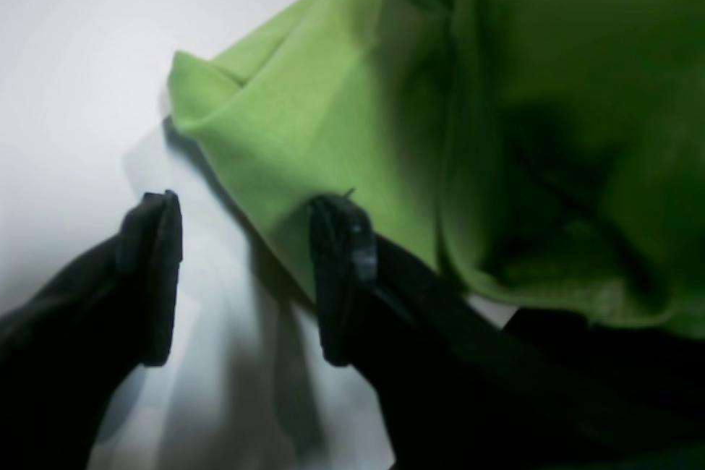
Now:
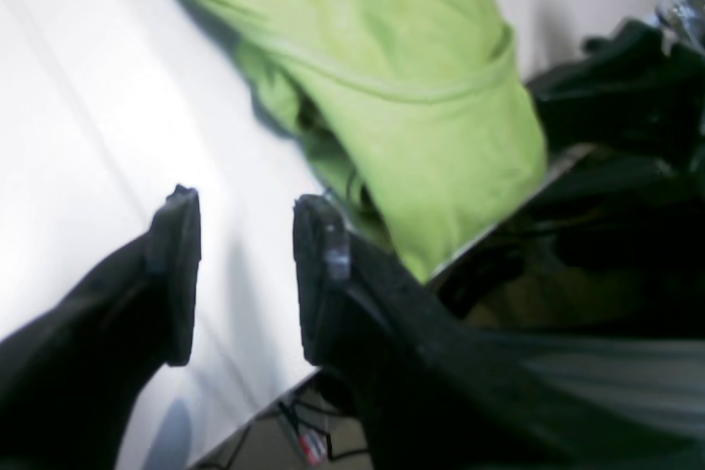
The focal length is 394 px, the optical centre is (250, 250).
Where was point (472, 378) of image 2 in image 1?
on the gripper
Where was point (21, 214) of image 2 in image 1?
out of view
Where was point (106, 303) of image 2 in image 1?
on the gripper
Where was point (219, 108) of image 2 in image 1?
out of view
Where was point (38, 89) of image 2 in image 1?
out of view
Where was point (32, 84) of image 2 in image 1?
out of view
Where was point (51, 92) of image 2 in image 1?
out of view
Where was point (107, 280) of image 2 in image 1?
on the gripper
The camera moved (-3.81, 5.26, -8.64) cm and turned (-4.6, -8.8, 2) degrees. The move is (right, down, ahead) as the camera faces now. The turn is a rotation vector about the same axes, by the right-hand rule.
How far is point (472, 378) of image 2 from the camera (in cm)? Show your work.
Match in image 1: it moves with the camera, so can't triangulate
Estimated depth ≈ 5.5 cm
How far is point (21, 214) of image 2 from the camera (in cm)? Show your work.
Match in image 1: out of view, so can't triangulate
Estimated depth ≈ 15.9 cm
